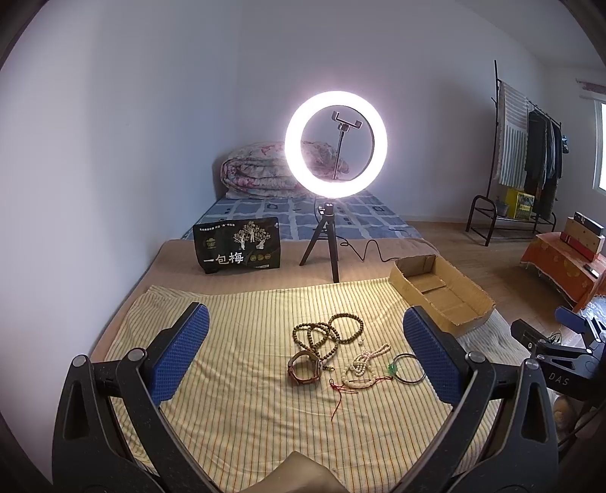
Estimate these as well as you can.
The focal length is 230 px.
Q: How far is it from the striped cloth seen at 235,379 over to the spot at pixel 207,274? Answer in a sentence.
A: In the real scene, the striped cloth seen at 235,379 and the spot at pixel 207,274 are separated by 1.1 feet, point to point.
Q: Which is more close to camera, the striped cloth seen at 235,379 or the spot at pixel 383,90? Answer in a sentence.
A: The nearer to the camera, of the striped cloth seen at 235,379 and the spot at pixel 383,90, is the striped cloth seen at 235,379.
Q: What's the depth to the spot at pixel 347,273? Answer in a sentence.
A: Along the camera's viewing axis, the spot at pixel 347,273 is 2.1 feet out.
